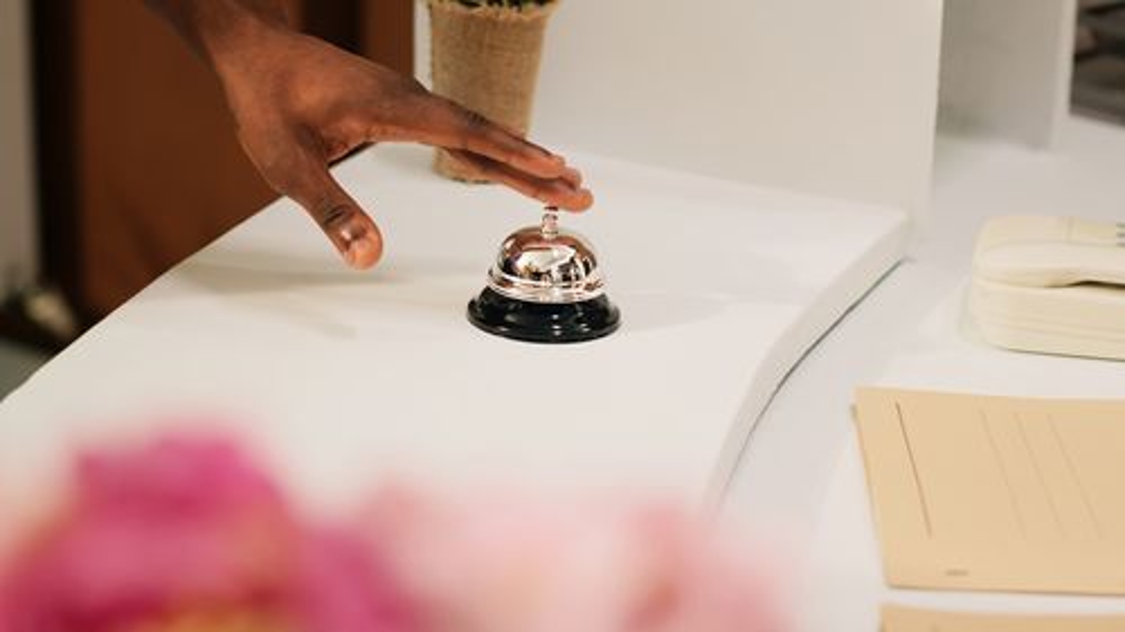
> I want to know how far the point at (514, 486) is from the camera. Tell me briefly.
Maybe 1.43 m.
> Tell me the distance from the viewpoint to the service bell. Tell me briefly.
Around 1.60 m.
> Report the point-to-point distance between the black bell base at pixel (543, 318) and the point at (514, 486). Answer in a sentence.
I'd say 0.19 m.
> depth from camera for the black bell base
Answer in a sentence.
It's 1.60 m away.
